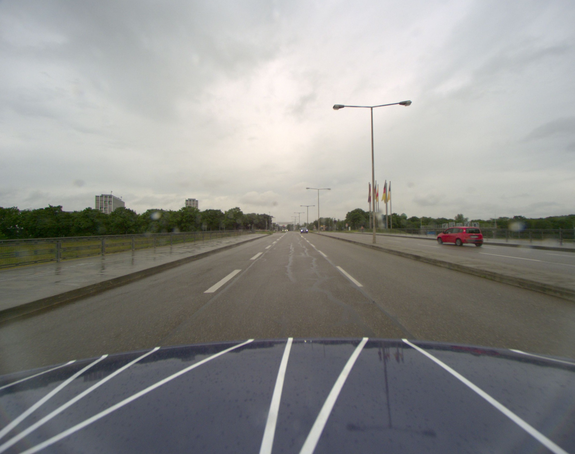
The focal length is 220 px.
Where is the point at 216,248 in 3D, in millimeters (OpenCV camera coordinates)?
(-5494, 1639, 17381)

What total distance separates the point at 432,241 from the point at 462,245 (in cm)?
1174

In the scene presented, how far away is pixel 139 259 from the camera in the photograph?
38.0 feet

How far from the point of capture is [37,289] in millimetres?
6039

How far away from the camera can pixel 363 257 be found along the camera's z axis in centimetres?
1159

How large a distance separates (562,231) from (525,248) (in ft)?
16.2

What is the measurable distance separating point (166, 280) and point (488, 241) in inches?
751

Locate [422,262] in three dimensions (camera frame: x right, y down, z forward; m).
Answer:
(5.37, 1.43, 8.75)

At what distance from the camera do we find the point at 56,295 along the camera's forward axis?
18.4 ft

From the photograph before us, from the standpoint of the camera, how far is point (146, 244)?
49.8ft

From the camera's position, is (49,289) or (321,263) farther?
(321,263)

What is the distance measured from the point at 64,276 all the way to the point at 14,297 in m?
2.31

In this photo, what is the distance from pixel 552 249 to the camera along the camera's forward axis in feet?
47.7

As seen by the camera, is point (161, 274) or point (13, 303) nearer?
point (13, 303)

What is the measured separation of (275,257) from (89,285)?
801cm

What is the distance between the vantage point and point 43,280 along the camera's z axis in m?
7.14

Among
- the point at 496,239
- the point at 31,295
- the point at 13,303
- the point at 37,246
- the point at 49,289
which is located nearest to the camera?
the point at 13,303

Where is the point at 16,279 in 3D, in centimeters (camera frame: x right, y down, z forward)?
(-852, 165, 712)

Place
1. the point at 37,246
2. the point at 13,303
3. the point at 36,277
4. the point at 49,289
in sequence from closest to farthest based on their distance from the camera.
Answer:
the point at 13,303 < the point at 49,289 < the point at 36,277 < the point at 37,246

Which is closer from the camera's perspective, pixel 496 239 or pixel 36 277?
pixel 36 277

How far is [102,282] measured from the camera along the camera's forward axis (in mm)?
6858

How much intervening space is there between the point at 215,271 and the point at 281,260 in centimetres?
345

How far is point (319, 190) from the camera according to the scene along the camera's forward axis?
167 ft
